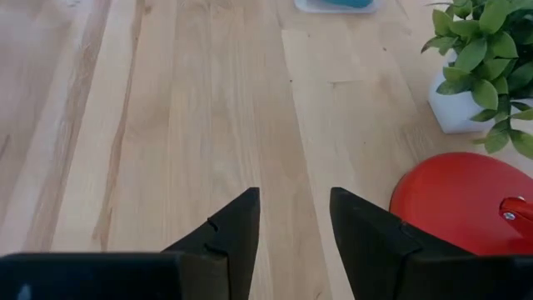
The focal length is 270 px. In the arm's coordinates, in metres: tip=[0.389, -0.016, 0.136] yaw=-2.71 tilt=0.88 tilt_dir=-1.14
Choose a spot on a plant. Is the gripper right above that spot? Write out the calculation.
Plant: at (487, 34)
Going straight down, the gripper lands at: (280, 254)
Offset right in the picture ≈ 0.144 m
Offset up in the picture ≈ 0.126 m
Picture right, in the arm's axes = (cos(yaw), sin(yaw)) = (cos(-2.71), sin(-2.71)) = (-0.908, -0.418)
Picture up, in the arm's axes = (-sin(yaw), cos(yaw)) = (0.418, -0.908)
Move = offset right × picture right + offset up × picture up = 0.144 × (-0.908, -0.418) + 0.126 × (0.418, -0.908) = (-0.078, -0.175) m
Goal = tip + move = (0.389, -0.016) + (-0.078, -0.175) = (0.311, -0.191) m
Length of the move = √((-0.078)² + (-0.175)²) = 0.192 m
Lined up (within 0.02 m)? 0.192 ≥ 0.02, so no
